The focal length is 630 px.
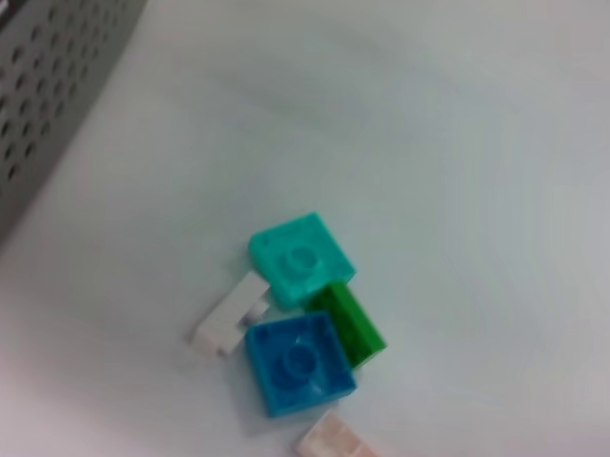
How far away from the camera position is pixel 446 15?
377mm

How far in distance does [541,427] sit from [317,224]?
0.12 m

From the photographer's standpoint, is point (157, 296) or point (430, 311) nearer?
point (157, 296)

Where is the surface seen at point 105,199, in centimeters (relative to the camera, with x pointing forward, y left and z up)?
(24.7, 7.8, 1.1)

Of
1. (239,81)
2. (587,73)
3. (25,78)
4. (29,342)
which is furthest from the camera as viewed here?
(587,73)

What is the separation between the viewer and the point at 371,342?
0.23 meters

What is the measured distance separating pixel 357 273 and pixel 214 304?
0.06m

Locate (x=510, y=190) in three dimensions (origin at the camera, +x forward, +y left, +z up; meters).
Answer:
(0.314, -0.101, 0.019)

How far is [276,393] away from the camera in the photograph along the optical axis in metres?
0.22

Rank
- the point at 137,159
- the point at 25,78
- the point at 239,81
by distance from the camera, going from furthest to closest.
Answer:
the point at 239,81 > the point at 137,159 > the point at 25,78

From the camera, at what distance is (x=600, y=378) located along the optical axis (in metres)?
0.27

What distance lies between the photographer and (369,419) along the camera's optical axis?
0.23 meters

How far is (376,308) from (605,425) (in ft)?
0.34

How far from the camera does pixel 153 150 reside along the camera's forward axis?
0.27 meters

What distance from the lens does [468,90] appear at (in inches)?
13.61

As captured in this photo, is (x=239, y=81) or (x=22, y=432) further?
(x=239, y=81)

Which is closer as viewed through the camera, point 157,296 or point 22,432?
point 22,432

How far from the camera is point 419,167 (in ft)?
1.00

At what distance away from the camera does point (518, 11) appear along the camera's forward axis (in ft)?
1.31

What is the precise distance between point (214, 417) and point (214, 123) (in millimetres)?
131

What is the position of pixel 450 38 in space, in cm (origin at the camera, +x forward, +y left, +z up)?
(36.6, -8.3, 10.8)

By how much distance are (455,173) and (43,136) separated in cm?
18.8

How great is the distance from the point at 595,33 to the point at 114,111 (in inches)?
12.28
